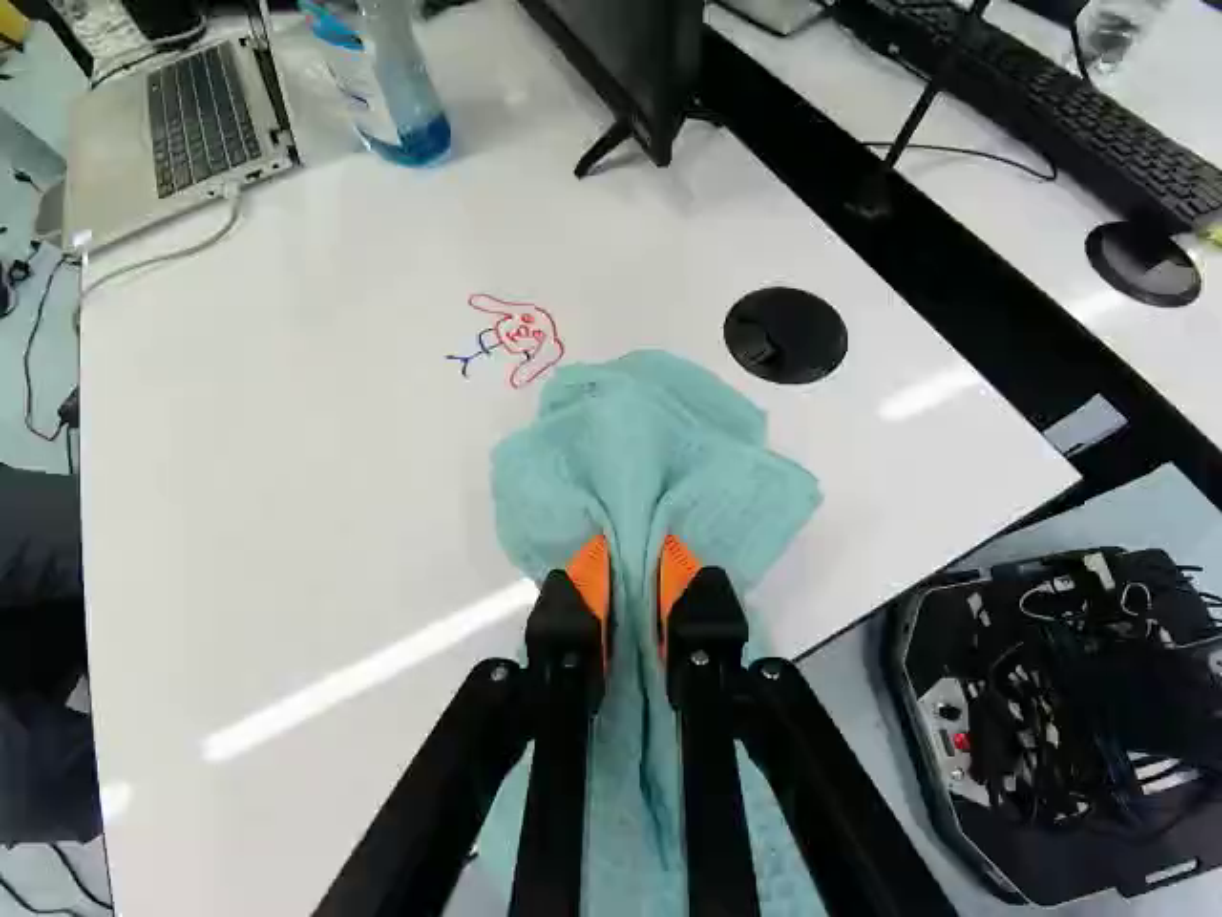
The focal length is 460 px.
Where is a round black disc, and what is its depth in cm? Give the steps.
Location: (785, 339)
Edge pixels: (724, 336), (846, 336)
Apparent size = 846 - 724 = 122 px
Real size ≈ 8.8 cm
Distance = focal length · real size / apparent size = 460 · 8.8 / 122 = 33.2 cm
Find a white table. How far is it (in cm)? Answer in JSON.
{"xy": [285, 476], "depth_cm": 30.1}
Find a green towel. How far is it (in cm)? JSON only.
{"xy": [638, 461], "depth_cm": 17.8}
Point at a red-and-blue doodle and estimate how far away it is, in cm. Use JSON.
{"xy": [522, 339], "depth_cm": 34.1}
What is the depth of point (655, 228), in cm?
38.2
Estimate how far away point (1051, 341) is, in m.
0.339
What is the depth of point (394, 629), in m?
0.260
